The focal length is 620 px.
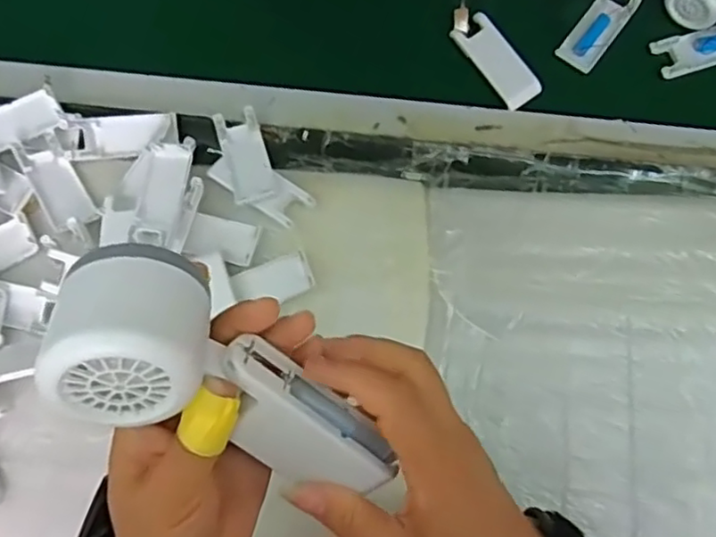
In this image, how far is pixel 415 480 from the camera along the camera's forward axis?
27.3 centimetres

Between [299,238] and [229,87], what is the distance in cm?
18.0

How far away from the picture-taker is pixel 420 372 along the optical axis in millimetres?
301

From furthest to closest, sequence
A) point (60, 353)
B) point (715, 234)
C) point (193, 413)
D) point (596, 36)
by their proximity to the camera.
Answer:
point (596, 36)
point (715, 234)
point (193, 413)
point (60, 353)

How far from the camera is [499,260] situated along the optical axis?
0.558 metres

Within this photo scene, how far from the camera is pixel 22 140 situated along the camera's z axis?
0.617m

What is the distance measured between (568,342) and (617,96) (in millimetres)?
251

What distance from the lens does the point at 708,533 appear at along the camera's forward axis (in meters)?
0.489

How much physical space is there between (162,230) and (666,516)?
0.496 m

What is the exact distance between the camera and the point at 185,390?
25.9 centimetres

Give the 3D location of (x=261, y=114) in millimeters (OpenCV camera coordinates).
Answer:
(-93, -152, 618)

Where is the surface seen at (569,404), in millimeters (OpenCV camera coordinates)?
(189, 121, 537)

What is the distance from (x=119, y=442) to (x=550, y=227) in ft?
1.326

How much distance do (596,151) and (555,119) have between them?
5.1 centimetres

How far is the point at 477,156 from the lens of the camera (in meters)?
0.589

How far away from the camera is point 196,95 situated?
62.4 cm

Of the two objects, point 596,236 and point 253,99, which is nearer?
point 596,236

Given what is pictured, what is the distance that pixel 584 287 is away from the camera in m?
0.547

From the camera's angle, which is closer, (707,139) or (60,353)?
(60,353)

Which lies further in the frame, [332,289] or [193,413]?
[332,289]

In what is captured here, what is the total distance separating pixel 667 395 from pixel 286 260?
36.1 cm

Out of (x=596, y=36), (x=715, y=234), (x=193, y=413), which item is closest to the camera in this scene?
(x=193, y=413)

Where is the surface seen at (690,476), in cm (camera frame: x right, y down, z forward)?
(28.4, 17.8, 50.4)
